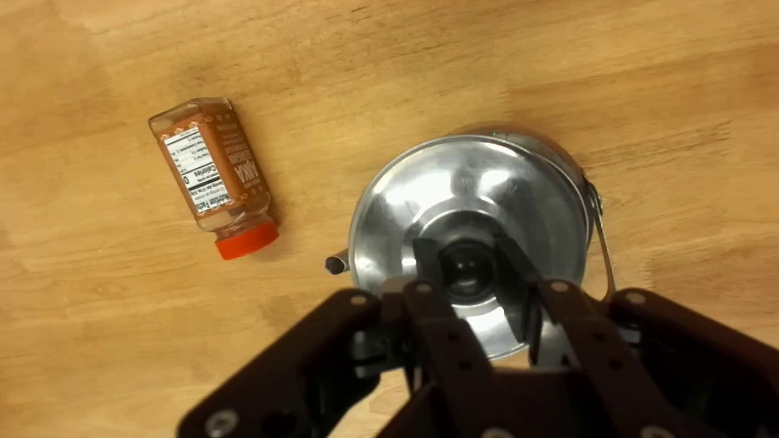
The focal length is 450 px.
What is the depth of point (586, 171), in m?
0.299
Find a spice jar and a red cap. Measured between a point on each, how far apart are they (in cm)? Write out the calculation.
Spice jar: at (198, 131), depth ≈ 28.7 cm
Red cap: at (234, 247), depth ≈ 30.7 cm
Gap across the image ≈ 7.7 cm
Depth gap = 30.7 - 28.7 = 2.0 cm
Straight-line distance = sqrt(gap across the image^2 + depth gap^2) = sqrt(7.7^2 + 2.0^2) = 8.0 cm
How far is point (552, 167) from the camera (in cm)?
17.5
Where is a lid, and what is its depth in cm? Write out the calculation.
Pixel: (471, 187)
Edges: (353, 218), (584, 206)
Apparent size = sqrt((584 - 353)^2 + (218 - 206)^2) = 231 px
Physical size ≈ 9.3 cm
Distance from the camera = focal length * physical size / apparent size = 450 * 9.3 / 231 = 18.1 cm
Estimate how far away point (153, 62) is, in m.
0.322
